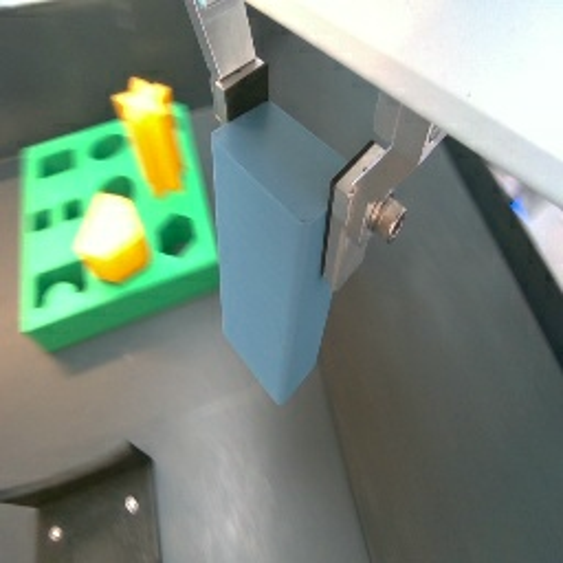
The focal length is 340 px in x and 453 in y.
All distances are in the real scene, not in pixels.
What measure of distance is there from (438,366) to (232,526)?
0.241m

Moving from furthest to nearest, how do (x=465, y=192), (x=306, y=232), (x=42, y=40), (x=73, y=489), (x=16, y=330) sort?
1. (x=42, y=40)
2. (x=16, y=330)
3. (x=73, y=489)
4. (x=465, y=192)
5. (x=306, y=232)

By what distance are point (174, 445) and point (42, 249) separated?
248 millimetres

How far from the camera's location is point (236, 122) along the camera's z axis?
0.132m

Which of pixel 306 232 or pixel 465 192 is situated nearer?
pixel 306 232

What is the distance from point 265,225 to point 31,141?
59.3 centimetres

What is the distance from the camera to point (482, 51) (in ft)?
0.201

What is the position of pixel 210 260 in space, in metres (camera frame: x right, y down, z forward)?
(-0.080, -0.019, 0.423)

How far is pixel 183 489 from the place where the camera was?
1.215 feet

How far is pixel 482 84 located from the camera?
6.1 cm

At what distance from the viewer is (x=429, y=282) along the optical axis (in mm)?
330

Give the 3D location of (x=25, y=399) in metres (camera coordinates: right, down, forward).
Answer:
(-0.299, 0.106, 0.406)

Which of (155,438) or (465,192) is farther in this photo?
(155,438)

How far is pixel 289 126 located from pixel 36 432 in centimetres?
42.1

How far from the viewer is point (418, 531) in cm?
31.0

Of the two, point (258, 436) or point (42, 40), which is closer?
point (258, 436)

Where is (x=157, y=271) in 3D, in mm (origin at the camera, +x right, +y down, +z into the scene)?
(-143, -9, 415)

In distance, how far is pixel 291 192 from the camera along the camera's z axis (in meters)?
0.115

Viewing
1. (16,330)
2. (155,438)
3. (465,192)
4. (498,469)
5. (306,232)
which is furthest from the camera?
(16,330)

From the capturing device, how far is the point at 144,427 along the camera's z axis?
0.395 m

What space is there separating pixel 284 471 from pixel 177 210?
0.277 meters

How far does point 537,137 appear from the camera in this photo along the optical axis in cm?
5.7

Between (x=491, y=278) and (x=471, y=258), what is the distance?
0.021m
